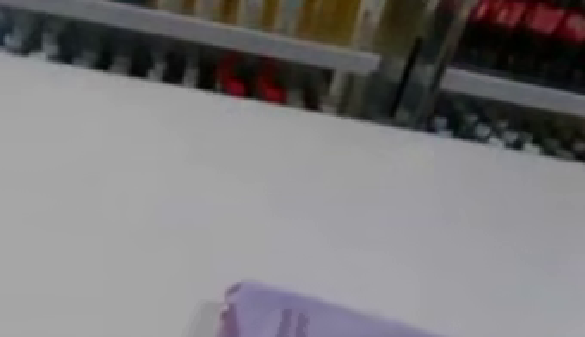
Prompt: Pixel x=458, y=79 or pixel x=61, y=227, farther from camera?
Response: pixel x=458, y=79

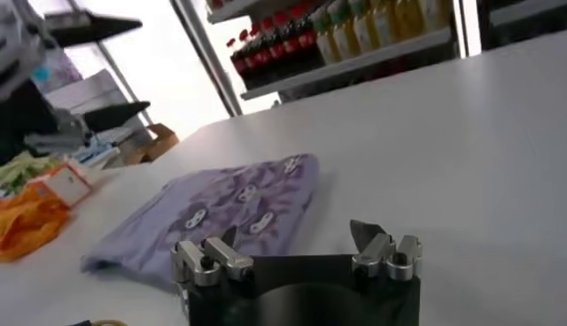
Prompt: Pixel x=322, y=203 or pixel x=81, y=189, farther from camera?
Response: pixel x=81, y=189

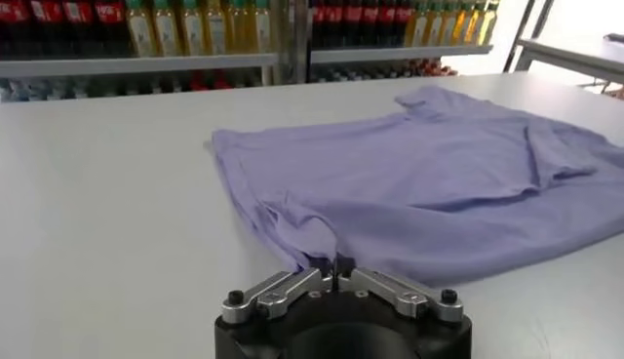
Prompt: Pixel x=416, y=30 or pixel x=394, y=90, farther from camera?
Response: pixel x=416, y=30

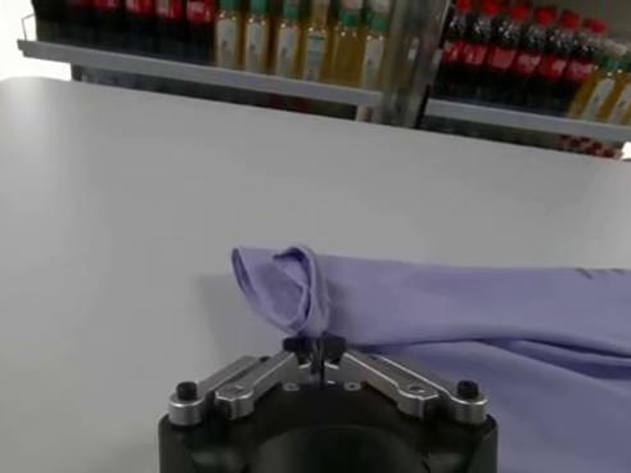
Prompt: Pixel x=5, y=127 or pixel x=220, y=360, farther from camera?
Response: pixel x=5, y=127

